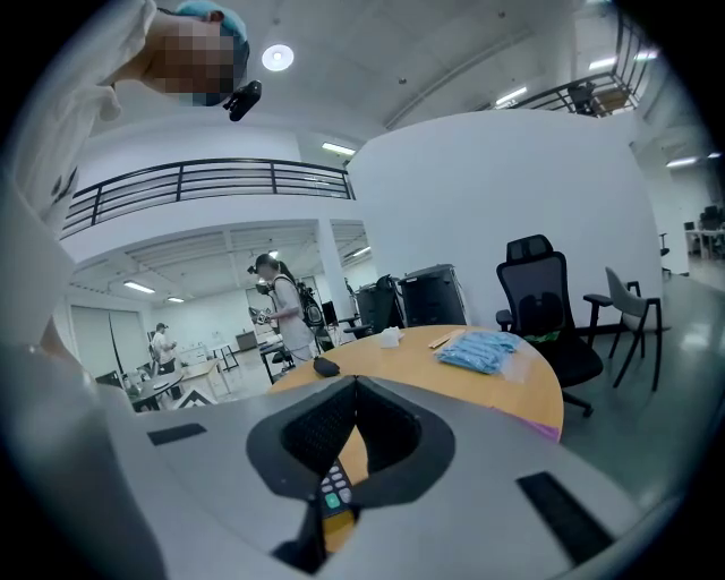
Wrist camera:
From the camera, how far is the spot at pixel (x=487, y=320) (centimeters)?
The spot at pixel (x=487, y=320) sits about 177.7 centimeters away.

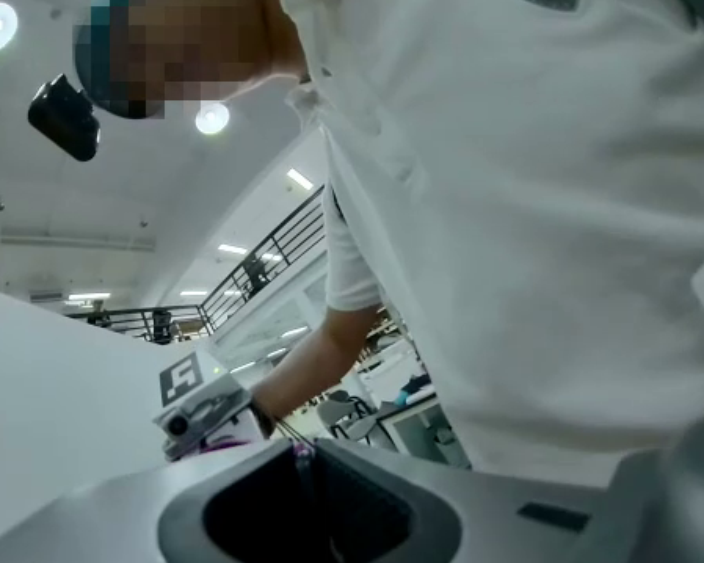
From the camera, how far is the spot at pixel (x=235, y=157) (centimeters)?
The spot at pixel (x=235, y=157) sits about 406.5 centimeters away.

